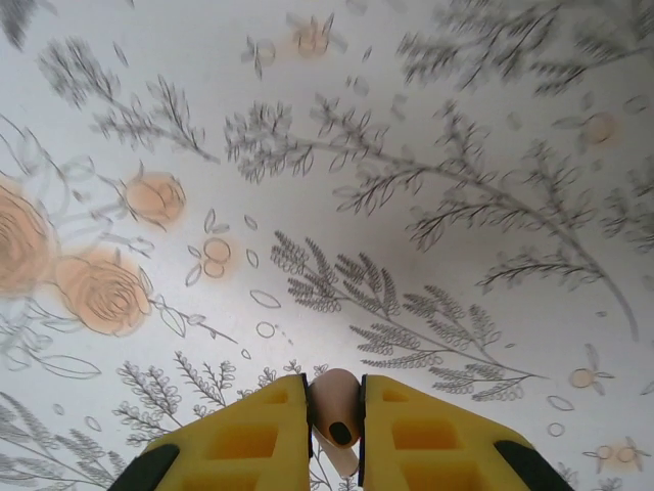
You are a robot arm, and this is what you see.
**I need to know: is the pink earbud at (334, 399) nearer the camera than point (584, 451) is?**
Yes

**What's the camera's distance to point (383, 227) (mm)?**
Roughly 133 mm from the viewpoint.

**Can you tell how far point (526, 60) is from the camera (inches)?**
Close to 5 in.

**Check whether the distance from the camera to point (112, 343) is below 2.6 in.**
No

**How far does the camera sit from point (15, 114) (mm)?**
123 mm.

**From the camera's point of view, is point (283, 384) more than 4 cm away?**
Yes

